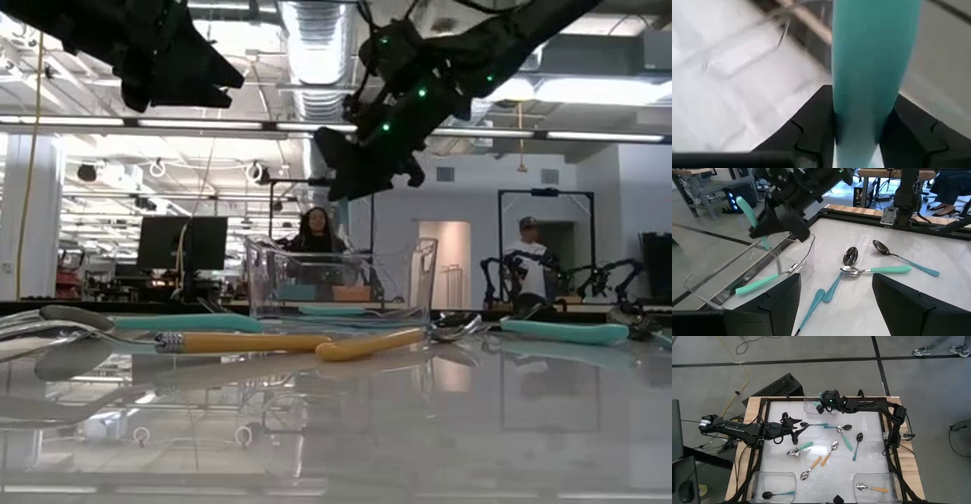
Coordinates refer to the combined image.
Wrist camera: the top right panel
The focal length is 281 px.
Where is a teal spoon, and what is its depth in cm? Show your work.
Position in the image: (877, 74)
Edge pixels: (831, 62), (905, 69)
Size in the image = sqrt((905 - 831)**2 + (69 - 62)**2) = 74 px
True size ~ 1.9 cm
Depth = focal length * true size / size in the image = 281 * 1.9 / 74 = 7.2 cm
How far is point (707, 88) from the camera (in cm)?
30.6
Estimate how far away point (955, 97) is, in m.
1.326
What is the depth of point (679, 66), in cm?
32.2
